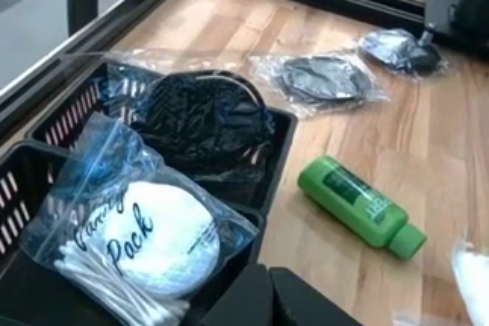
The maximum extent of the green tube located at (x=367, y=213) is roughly 10.0 cm.
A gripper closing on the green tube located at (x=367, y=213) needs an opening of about 3.3 cm.
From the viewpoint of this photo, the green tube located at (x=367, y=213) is 35.4 cm away.
